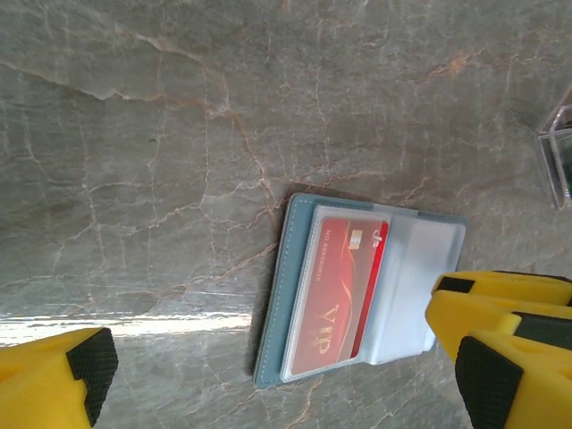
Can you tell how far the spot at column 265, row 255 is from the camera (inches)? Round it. Close to 7 inches.
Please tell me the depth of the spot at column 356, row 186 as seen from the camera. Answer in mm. The camera is 196 millimeters from the spot at column 356, row 186.
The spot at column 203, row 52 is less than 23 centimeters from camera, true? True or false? true
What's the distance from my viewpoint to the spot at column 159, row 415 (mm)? That's 165 millimeters.
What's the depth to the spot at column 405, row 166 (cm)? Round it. It's about 21 centimeters away.
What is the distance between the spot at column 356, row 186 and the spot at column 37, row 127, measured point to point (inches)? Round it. The distance is about 6 inches.
